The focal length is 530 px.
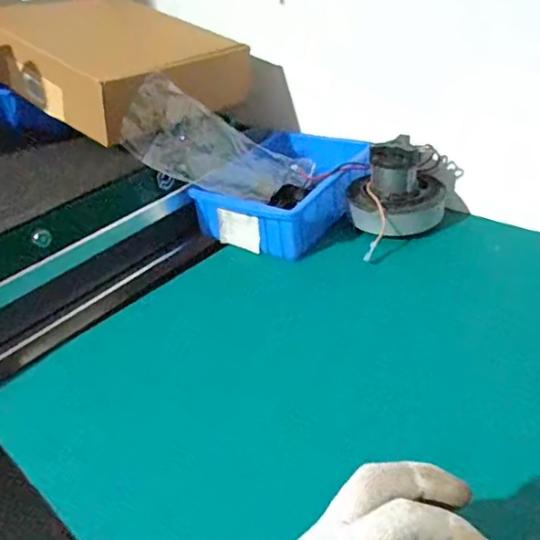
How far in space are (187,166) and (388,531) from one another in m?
0.57

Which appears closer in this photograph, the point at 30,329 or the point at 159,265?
the point at 30,329

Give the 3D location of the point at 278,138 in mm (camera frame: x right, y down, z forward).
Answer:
(13, -204, 824)

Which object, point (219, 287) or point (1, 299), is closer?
point (1, 299)

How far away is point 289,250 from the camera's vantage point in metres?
0.67

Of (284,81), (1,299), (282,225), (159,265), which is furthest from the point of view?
(284,81)

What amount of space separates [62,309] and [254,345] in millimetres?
241

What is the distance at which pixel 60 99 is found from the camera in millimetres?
740

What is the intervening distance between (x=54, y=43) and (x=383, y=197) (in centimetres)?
54.4

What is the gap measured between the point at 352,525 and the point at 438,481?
52 millimetres

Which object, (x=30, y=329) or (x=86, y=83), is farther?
(x=86, y=83)

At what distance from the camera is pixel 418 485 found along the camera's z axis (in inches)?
10.26

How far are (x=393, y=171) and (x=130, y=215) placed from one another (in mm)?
338

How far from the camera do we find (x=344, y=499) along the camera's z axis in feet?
0.85

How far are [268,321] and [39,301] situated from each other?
11.03 inches

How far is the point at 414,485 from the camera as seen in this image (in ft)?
0.85

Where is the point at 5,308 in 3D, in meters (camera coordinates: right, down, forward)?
(-0.282, 0.041, 0.569)

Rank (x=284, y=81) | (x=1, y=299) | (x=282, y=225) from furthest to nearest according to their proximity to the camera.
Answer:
(x=284, y=81)
(x=282, y=225)
(x=1, y=299)

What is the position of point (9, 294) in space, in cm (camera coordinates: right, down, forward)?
(-27.6, 2.6, 56.3)

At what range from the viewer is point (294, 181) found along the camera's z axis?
0.79 meters

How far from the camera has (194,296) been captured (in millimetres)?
668

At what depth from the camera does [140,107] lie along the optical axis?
671mm

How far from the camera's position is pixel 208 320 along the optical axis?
67.3 cm
